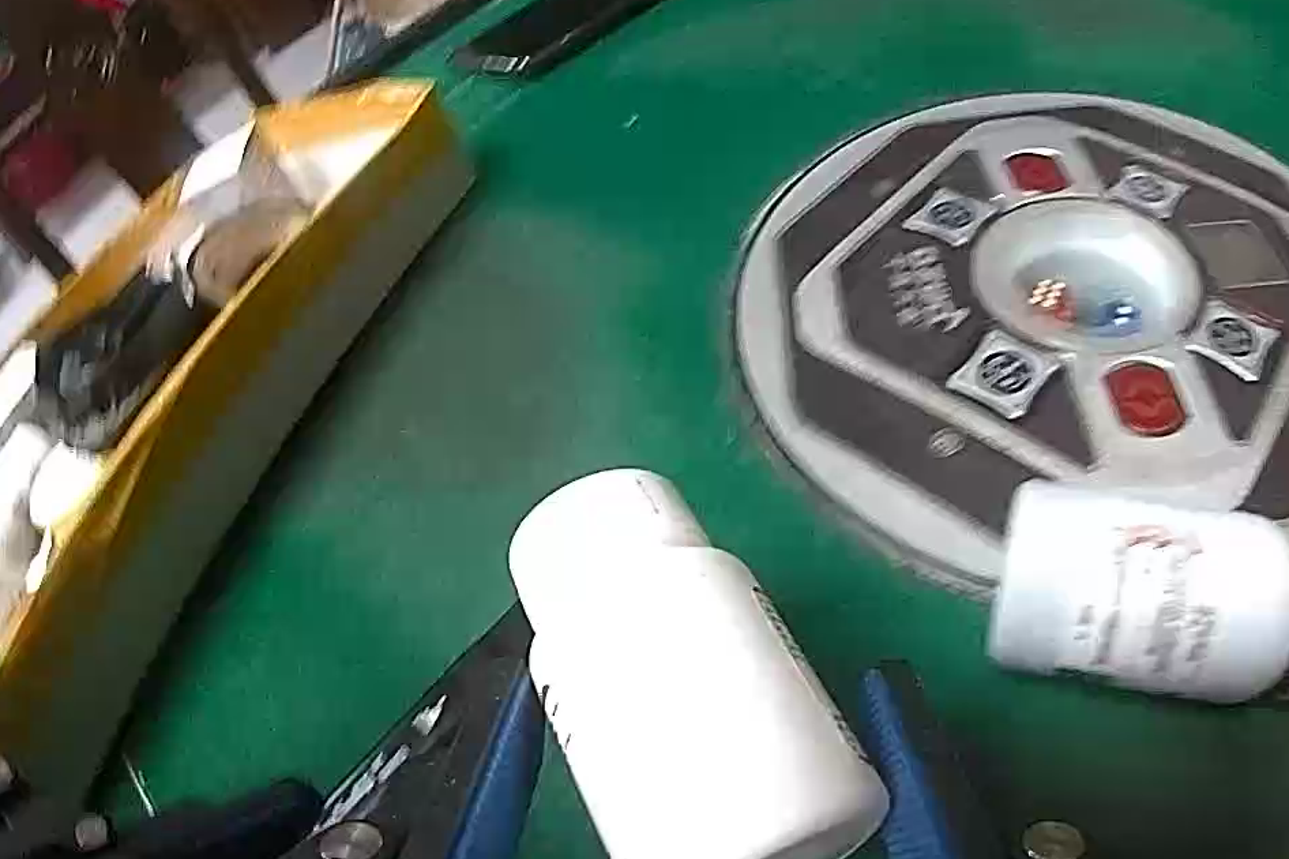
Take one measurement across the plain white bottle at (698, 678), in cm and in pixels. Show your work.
Actual size ≈ 3.3 cm
Edge pixels: (561, 747), (789, 633)
Apparent size = sqrt((789 - 561)^2 + (747 - 633)^2) = 255 px
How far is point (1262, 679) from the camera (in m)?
0.117
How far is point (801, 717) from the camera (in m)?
0.097
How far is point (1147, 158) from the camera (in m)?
0.228
